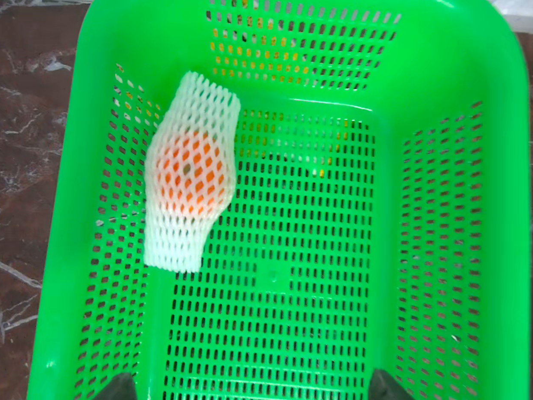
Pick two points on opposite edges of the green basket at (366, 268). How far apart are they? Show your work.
Physical span ~ 26.3 cm
Edges: (52, 222), (528, 225)
Span in pixels = sqrt((528 - 52)**2 + (225 - 222)**2) = 476 px
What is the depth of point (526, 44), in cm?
29.1
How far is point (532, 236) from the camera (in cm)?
26.9
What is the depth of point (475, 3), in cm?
17.3
